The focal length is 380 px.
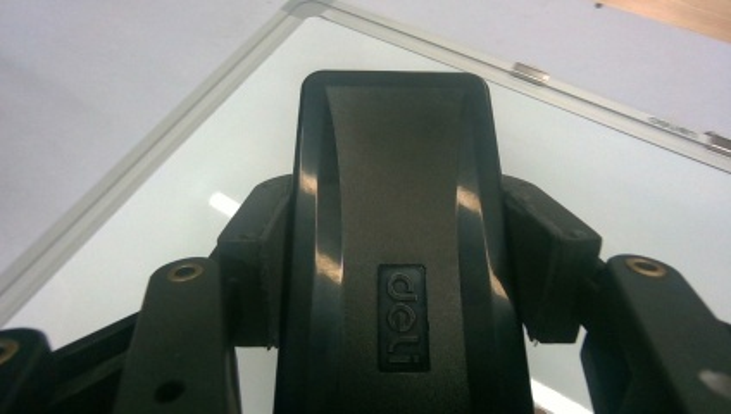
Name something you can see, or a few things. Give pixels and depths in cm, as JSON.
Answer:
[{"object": "black whiteboard eraser", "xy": [395, 173], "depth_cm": 8.2}]

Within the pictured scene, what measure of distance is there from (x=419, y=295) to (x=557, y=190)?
0.438 ft

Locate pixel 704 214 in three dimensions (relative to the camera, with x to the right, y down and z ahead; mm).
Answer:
(156, 4, 171)

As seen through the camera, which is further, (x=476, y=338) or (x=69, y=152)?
(x=69, y=152)

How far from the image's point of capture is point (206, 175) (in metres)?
0.18

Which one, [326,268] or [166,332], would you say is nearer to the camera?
[166,332]

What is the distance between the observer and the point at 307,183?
8.2 cm

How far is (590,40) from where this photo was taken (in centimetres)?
23.7

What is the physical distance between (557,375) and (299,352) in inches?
4.51

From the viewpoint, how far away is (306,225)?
7.9 centimetres

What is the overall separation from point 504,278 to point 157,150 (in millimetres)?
182

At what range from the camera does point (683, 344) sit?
0.170ft

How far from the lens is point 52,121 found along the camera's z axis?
20.5 cm

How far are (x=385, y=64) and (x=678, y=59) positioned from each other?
0.599ft

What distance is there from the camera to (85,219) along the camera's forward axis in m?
0.17

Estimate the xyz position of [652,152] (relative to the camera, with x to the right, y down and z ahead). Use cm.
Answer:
(14.4, -2.7, 18.6)

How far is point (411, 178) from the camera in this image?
0.268ft

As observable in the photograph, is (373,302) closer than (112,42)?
Yes
